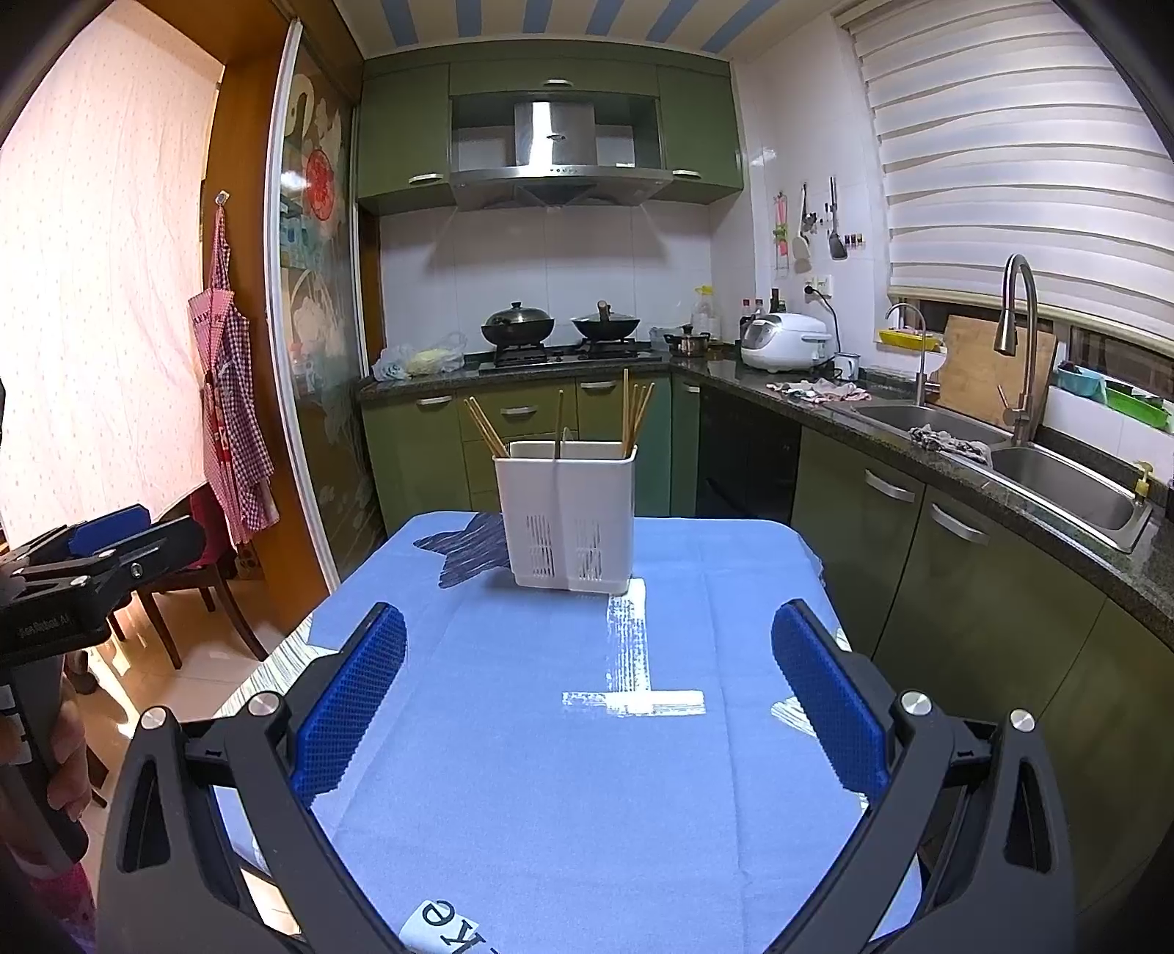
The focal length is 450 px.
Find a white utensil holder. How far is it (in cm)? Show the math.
Position in the image: (569, 511)
Edges: (560, 588), (567, 441)
Apparent span = √((567 − 560)² + (588 − 441)²) = 147 px
True span ≈ 16.6 cm
Depth = focal length × true span / apparent span = 450 × 16.6 / 147 = 50.8 cm
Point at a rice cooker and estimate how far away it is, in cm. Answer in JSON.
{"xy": [780, 343], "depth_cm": 140.2}
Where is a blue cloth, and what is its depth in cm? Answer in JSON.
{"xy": [572, 826], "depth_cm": 24.0}
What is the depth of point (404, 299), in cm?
200.0
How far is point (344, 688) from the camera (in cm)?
7.8
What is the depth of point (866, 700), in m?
0.07
